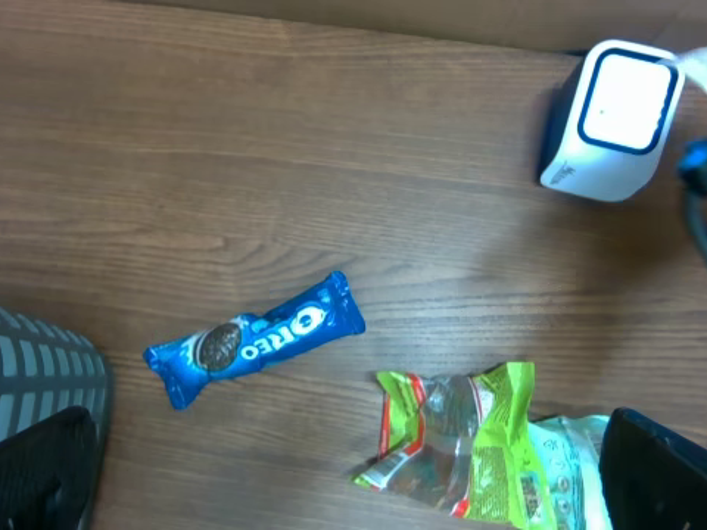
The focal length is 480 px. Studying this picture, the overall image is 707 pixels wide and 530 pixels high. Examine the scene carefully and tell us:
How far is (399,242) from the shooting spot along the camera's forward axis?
47.7 centimetres

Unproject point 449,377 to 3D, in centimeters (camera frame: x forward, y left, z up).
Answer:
(43.4, -8.7, -10.2)

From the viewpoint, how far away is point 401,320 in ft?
1.515

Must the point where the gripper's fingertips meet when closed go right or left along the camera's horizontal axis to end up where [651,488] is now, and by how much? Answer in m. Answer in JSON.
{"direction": "right", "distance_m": 0.052}

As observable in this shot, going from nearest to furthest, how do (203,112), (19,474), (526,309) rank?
1. (19,474)
2. (526,309)
3. (203,112)

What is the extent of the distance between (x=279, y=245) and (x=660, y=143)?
1.187ft

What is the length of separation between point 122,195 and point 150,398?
20.5 centimetres

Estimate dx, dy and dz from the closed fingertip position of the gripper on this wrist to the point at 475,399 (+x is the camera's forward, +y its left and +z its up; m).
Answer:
(0.304, -0.104, -0.078)

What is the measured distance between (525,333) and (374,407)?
0.526 feet

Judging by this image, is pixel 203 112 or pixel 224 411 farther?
pixel 203 112

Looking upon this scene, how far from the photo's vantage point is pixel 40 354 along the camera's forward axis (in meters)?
0.305

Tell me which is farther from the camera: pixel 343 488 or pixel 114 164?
pixel 114 164

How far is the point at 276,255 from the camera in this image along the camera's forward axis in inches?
18.55

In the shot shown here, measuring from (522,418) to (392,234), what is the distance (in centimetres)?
20.7

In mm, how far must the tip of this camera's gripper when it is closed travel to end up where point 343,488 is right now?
374

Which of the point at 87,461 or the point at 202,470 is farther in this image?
the point at 202,470

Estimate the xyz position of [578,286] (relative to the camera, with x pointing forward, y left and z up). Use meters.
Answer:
(0.474, -0.220, -0.021)

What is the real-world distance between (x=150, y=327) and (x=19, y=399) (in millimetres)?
183

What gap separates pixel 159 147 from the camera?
1.609 ft

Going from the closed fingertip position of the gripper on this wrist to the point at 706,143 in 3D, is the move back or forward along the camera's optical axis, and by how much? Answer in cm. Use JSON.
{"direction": "forward", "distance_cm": 15.8}

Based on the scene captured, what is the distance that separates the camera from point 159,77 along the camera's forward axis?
0.507 meters

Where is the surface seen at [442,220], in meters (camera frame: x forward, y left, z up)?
(0.483, -0.089, 0.045)

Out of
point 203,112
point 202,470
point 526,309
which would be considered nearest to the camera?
point 202,470

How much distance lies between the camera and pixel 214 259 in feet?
1.537

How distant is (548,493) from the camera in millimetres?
405

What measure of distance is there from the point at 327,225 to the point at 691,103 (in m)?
0.412

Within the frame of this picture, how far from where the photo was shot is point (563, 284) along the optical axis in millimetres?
474
